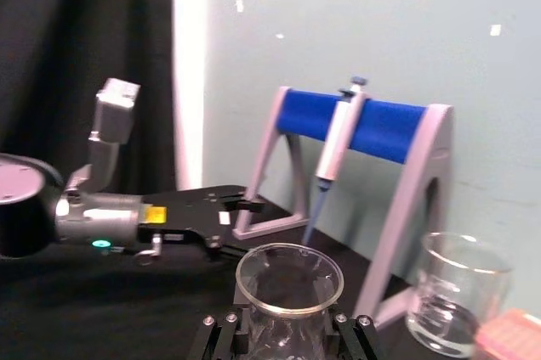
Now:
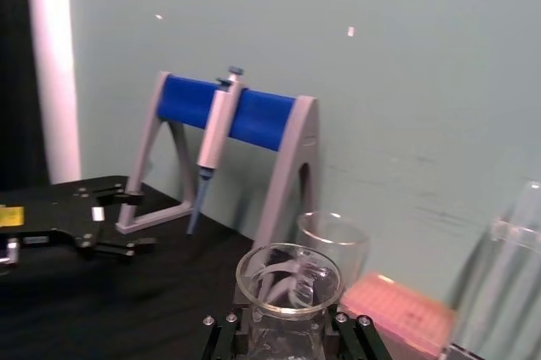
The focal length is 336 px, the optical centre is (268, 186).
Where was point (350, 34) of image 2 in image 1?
[493, 34]
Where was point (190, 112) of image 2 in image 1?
[310, 124]
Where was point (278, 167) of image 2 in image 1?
[404, 181]
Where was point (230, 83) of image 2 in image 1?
[353, 94]
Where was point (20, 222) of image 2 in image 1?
[163, 220]
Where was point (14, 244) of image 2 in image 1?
[158, 239]
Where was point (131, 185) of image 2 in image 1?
[249, 194]
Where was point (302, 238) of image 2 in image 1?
[427, 259]
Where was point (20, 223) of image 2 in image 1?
[163, 221]
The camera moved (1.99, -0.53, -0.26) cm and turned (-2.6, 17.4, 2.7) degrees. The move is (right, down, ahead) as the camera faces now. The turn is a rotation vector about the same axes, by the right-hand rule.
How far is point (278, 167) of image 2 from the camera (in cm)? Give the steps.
Same point in image 1: (404, 181)
Lens distortion: small
With the camera's turn undone = (404, 181) rotated by (2.6, -17.4, -2.7) degrees = (295, 163)
Shift in x = 295 - 278 = 17 px
Pixels from centre = 295 - 268 = 27 px
Depth = (focal length * move right - pixels from centre * move ahead) / shift = (336 * 1.99 - 27 * (-0.26)) / 17 = (668.64 - (-7.02)) / 17 = 675.66 / 17 = 39.7 cm
